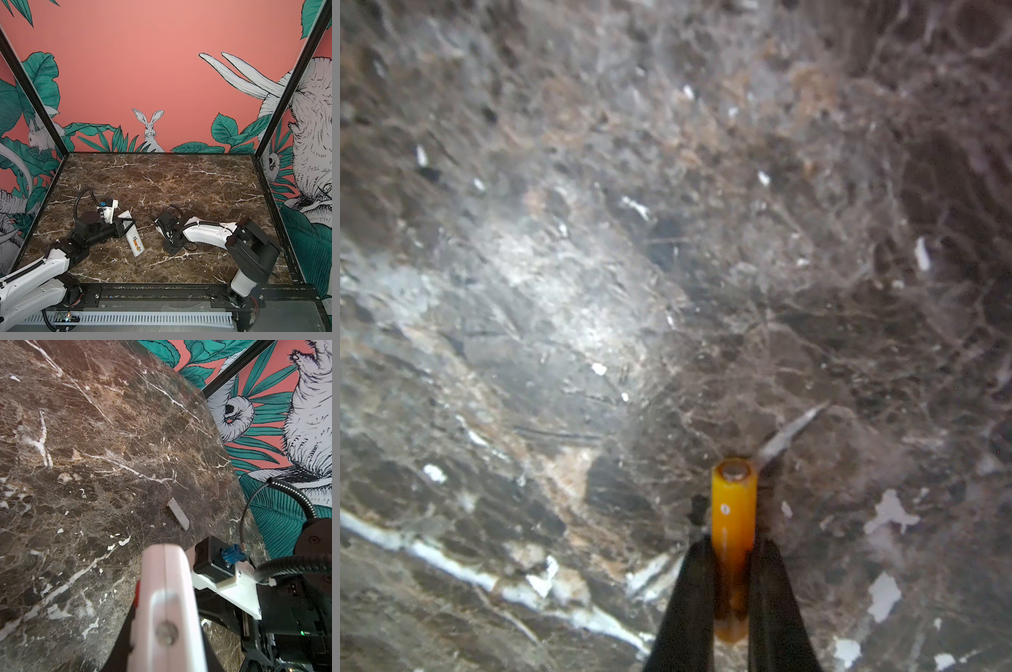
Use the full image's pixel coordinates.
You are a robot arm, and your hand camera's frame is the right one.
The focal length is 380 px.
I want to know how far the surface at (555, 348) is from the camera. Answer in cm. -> 9.0 centimeters
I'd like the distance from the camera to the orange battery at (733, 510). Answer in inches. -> 3.3 inches
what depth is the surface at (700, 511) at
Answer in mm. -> 95 millimeters
